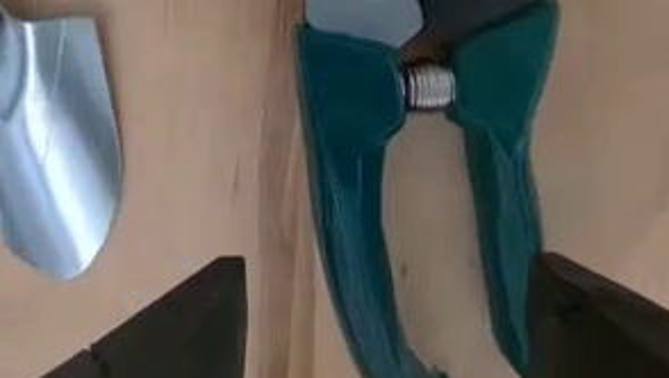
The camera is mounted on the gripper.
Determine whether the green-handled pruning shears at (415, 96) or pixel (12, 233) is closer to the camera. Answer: The green-handled pruning shears at (415, 96)
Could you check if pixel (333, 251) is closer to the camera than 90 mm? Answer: Nope
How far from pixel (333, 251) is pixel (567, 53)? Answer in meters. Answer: 0.063 m
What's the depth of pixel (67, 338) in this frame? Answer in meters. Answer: 0.194 m
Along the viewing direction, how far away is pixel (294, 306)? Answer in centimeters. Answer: 18.6 cm
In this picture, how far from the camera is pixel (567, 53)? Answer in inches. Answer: 6.0 in
